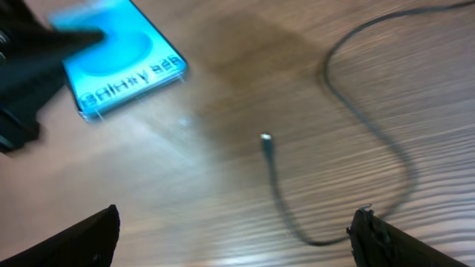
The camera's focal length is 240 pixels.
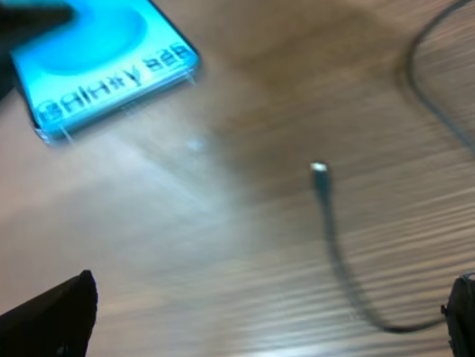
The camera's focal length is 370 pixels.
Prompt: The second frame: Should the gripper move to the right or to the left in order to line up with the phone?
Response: Left.

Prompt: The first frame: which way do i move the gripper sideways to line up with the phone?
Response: Left.

